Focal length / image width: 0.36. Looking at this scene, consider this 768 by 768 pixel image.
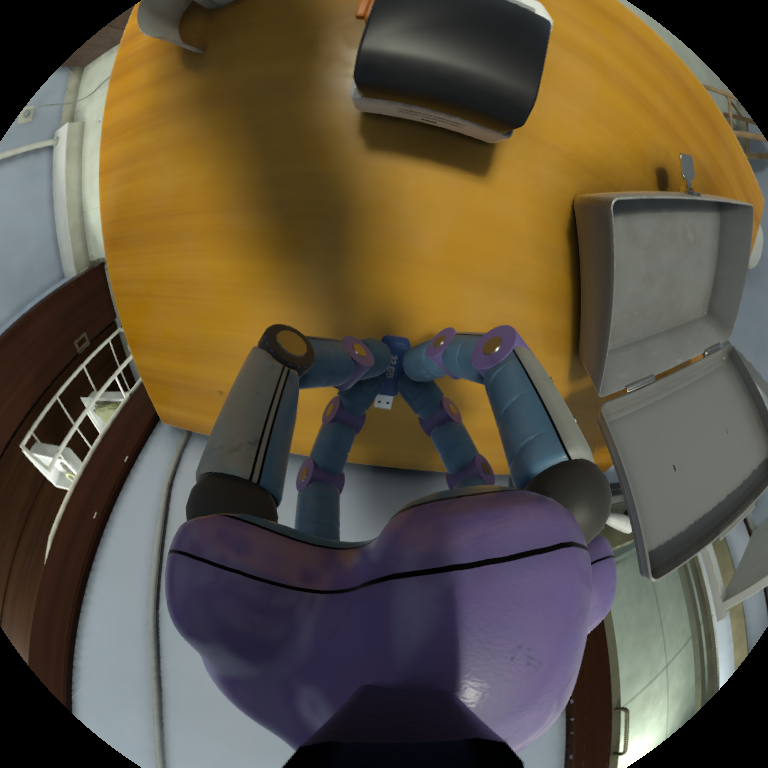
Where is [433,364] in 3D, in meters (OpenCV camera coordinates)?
(0.025, -0.010, 0.139)

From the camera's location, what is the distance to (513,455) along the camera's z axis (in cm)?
6.4

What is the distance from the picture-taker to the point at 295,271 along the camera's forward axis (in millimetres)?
181

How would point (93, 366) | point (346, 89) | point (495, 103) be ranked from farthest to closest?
point (93, 366), point (346, 89), point (495, 103)

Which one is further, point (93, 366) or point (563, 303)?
point (93, 366)

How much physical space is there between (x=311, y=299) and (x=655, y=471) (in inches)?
13.43

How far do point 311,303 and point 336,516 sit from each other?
151 mm

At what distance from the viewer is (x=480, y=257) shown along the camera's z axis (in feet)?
0.57

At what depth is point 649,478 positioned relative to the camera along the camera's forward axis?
6.08 inches

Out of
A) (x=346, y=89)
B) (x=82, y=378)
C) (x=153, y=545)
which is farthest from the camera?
(x=82, y=378)

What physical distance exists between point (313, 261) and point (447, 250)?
0.09m

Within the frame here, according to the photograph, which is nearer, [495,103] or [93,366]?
[495,103]

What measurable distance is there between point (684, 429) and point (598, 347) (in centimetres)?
15.2

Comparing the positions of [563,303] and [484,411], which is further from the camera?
[484,411]

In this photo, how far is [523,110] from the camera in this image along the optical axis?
2.53 inches

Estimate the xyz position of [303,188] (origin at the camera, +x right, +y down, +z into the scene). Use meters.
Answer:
(-0.053, -0.128, 0.142)

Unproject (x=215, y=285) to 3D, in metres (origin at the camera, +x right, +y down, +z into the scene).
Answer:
(-0.137, -0.080, 0.184)

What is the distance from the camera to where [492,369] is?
0.09 m

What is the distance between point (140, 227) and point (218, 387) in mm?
183

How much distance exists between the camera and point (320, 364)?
4.13 inches

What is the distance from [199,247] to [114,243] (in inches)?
4.43

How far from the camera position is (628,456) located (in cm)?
17.5

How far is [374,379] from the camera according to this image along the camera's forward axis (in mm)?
159
